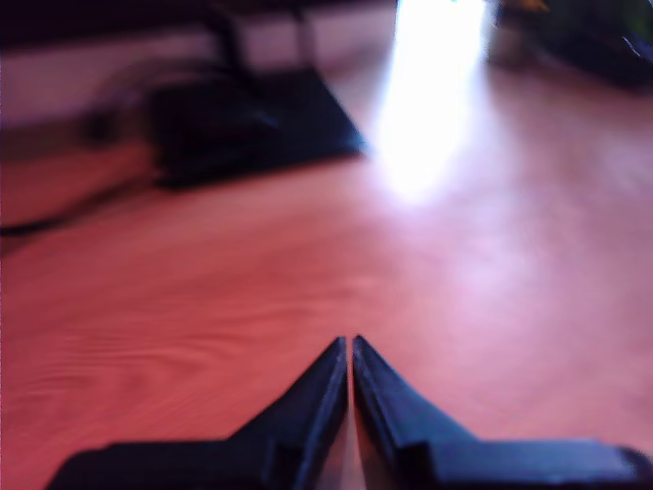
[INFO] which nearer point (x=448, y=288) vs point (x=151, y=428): point (x=151, y=428)
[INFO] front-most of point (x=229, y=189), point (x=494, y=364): point (x=494, y=364)
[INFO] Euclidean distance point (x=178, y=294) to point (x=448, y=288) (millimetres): 174
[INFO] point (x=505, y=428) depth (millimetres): 232
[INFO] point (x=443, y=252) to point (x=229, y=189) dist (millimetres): 180
